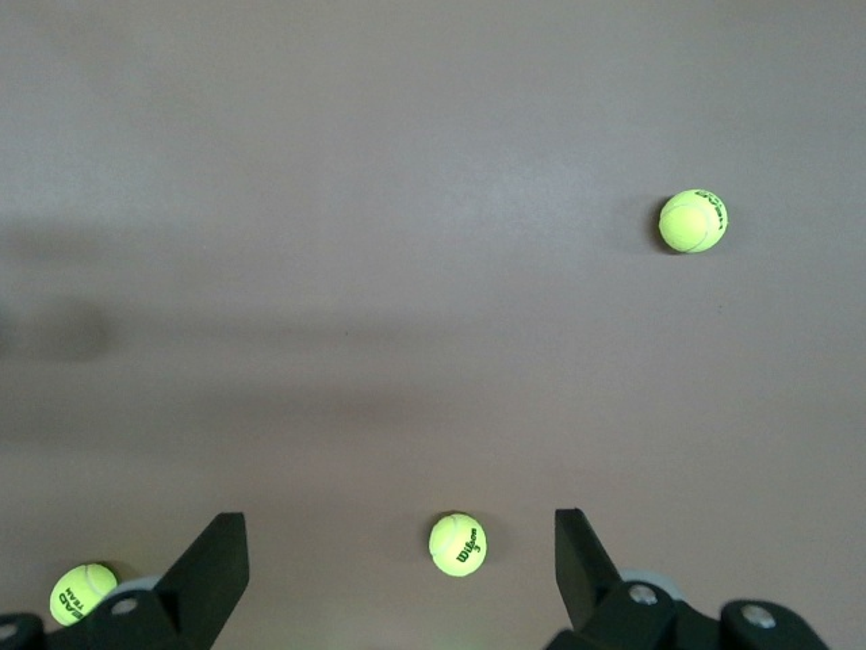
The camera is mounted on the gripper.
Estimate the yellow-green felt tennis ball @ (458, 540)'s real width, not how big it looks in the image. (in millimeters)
Around 66 millimeters
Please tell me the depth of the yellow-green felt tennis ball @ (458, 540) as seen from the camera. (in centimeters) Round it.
Around 60 centimeters
